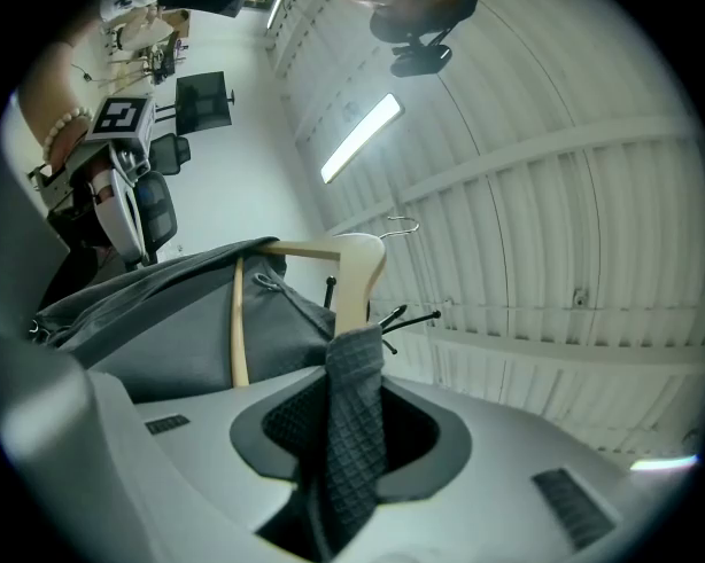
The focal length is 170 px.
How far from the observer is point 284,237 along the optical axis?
2177mm

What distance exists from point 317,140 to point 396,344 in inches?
129.69

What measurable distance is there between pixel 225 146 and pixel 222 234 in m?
1.250

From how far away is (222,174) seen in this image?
1.662 m

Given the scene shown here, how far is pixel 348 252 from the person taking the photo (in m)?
0.163

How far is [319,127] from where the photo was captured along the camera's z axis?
6.340 feet

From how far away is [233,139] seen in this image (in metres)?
1.675

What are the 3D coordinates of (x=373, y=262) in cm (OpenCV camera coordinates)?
(1.8, -1.7, 14.7)

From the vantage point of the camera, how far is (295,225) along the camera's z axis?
2281 mm

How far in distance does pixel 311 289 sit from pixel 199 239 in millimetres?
1548

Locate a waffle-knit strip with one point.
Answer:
(353, 427)

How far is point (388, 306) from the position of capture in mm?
2416

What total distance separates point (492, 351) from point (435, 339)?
0.574 meters

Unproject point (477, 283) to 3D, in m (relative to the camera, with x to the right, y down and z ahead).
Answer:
(1.091, 0.020, 1.328)

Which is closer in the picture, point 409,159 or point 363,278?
point 363,278

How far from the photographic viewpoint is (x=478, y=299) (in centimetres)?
136.1

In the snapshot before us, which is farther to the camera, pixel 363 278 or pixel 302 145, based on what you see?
pixel 302 145

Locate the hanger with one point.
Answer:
(357, 278)

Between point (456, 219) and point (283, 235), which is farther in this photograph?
point (283, 235)
